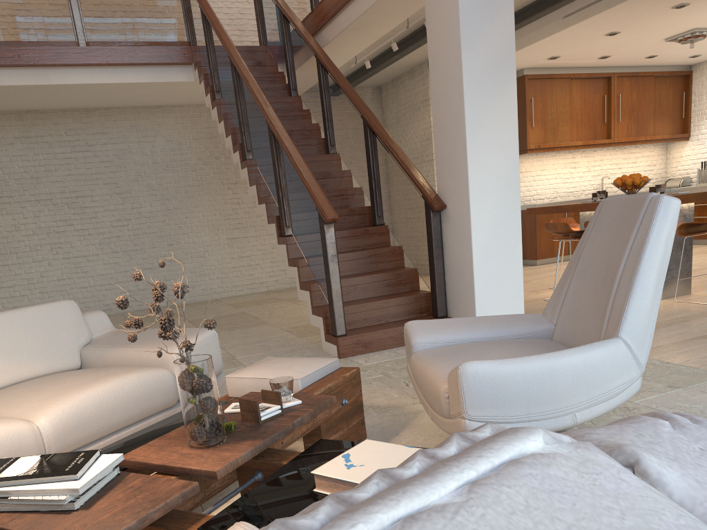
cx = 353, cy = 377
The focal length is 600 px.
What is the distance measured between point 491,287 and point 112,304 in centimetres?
642

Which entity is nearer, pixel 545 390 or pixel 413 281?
pixel 545 390

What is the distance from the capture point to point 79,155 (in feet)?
27.6

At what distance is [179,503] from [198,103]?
8642 mm

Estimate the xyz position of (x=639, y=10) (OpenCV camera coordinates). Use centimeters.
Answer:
(305, -390, 640)

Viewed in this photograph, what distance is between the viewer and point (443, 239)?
15.6ft

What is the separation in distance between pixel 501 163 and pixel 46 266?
684 centimetres

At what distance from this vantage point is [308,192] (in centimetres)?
449

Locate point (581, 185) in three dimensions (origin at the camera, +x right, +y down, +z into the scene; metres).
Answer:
(3.77, -3.16, 9.95)

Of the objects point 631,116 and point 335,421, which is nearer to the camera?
point 335,421

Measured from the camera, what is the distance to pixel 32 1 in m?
6.70

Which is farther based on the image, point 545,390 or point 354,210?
point 354,210

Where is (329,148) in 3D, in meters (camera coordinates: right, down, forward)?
(-0.25, -2.40, 6.31)

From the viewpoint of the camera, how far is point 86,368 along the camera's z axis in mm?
3351

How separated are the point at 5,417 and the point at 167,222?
7223mm

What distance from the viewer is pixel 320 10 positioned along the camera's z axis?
643 cm

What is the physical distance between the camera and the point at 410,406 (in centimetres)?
329

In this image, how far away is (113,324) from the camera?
7942 millimetres

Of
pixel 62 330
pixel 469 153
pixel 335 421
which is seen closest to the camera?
pixel 335 421

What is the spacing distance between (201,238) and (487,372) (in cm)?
812

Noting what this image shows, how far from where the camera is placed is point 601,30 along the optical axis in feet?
23.1

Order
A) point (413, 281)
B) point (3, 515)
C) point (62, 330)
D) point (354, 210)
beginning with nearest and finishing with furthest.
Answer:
point (3, 515) → point (62, 330) → point (413, 281) → point (354, 210)

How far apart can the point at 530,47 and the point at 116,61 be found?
502 cm
